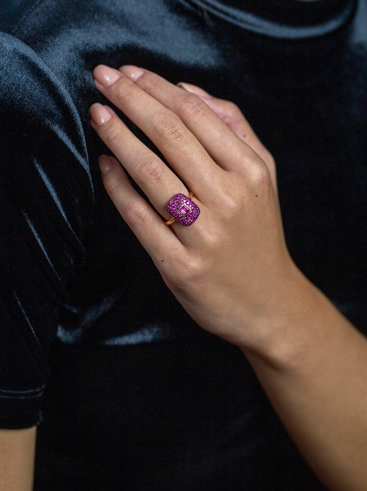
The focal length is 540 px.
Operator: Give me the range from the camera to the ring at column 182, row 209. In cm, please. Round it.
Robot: About 30cm from the camera.
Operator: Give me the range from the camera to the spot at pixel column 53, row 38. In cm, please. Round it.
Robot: About 30cm from the camera.
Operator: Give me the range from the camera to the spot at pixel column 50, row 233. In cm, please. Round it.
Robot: About 30cm from the camera.
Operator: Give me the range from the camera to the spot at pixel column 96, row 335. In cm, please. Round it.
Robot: About 37cm from the camera.
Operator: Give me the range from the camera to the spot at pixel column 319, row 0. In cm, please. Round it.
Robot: About 39cm from the camera.
